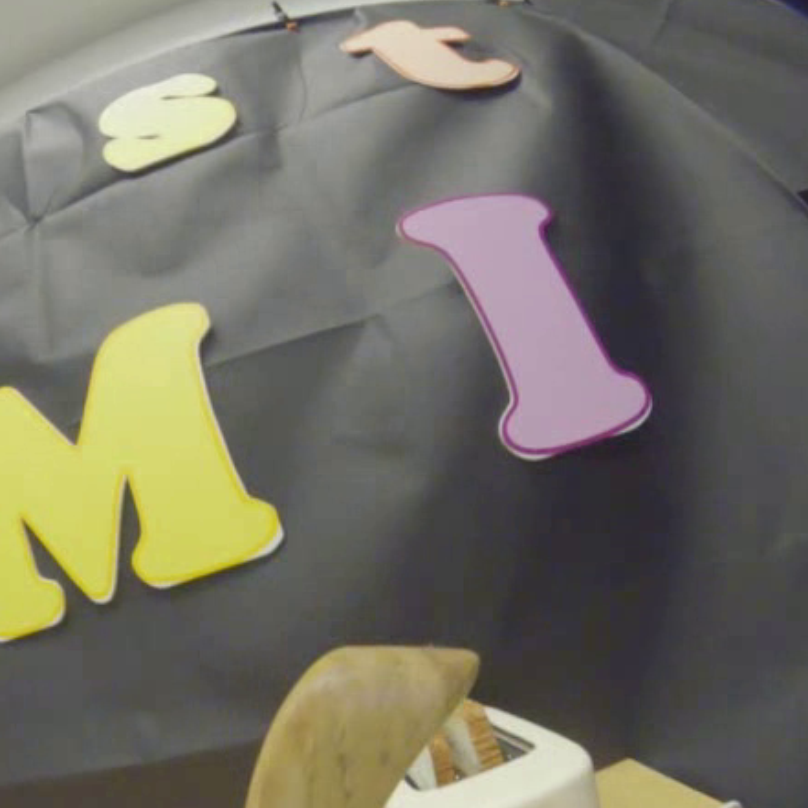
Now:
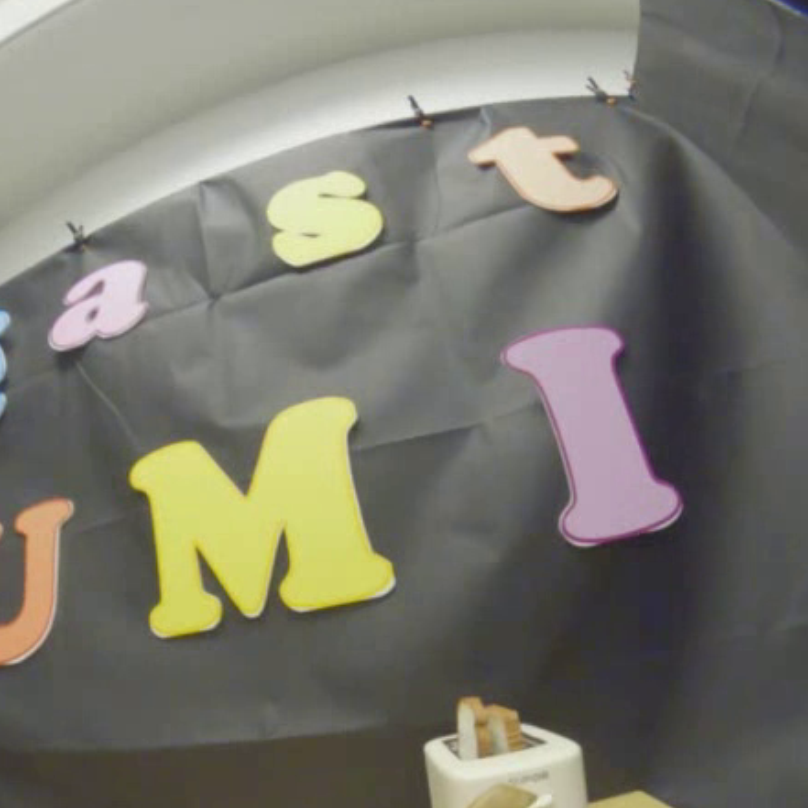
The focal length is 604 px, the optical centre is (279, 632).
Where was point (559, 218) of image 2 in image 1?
[452, 96]
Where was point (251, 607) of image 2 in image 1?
[100, 589]
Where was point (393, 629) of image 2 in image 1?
[290, 595]
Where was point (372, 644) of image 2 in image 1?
[266, 618]
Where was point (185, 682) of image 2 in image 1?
[38, 695]
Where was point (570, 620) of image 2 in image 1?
[526, 560]
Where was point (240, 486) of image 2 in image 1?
[68, 432]
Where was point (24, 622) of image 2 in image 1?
out of view
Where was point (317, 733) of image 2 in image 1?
[214, 743]
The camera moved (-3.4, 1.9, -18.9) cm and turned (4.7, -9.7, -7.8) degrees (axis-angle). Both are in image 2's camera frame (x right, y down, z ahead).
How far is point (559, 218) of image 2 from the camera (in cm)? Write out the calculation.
In image 1: (452, 96)
Lens distortion: too large to triangulate
Depth by eye ≈ 62.4 cm
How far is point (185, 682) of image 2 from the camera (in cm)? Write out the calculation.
In image 1: (38, 695)
Lens distortion: too large to triangulate
Depth by eye ≈ 82.6 cm
